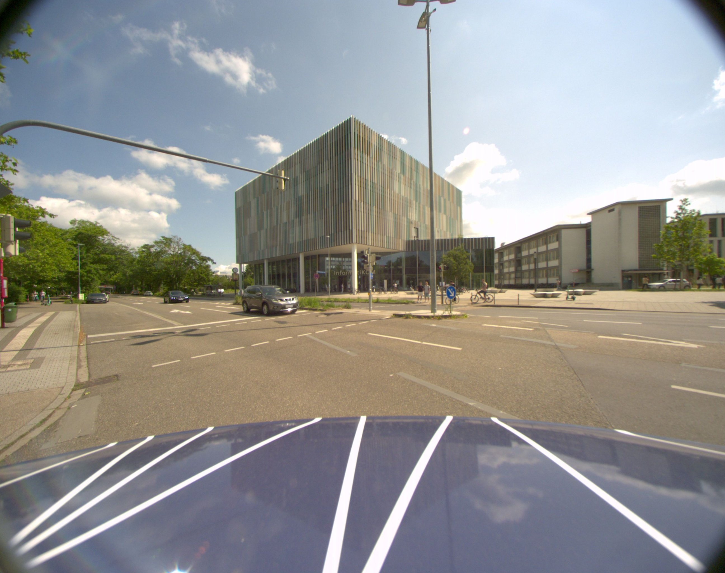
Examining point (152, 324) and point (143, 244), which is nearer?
point (152, 324)

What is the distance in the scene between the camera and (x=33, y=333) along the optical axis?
8977 millimetres

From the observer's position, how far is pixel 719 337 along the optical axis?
6935mm

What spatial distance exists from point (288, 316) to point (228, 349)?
21.9 feet

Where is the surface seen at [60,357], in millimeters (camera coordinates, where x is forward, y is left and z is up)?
(6820, 8134, -1819)

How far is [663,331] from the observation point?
7936 mm

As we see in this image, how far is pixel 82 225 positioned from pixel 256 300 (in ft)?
240

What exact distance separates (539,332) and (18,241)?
1343 cm

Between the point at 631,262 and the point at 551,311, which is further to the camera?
the point at 631,262

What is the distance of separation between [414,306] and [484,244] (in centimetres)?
3512

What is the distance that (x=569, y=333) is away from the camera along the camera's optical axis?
7752 millimetres

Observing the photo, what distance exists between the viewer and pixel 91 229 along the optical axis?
50208mm

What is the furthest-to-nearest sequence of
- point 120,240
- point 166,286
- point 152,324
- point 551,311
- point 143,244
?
point 166,286, point 143,244, point 120,240, point 551,311, point 152,324

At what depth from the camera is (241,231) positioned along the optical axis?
67.4 m

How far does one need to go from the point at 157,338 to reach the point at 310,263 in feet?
152

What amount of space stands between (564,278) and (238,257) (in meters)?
73.9

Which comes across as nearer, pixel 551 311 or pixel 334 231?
pixel 551 311

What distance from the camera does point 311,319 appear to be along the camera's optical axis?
12.6 m

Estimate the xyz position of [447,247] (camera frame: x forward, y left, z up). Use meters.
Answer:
(49.23, -16.10, 8.13)

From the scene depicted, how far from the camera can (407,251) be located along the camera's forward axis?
166 ft

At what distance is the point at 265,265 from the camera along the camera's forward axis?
59.9m

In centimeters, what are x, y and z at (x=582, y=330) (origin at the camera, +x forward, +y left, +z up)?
(837, -719, -134)

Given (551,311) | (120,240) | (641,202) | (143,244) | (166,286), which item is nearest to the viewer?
(551,311)
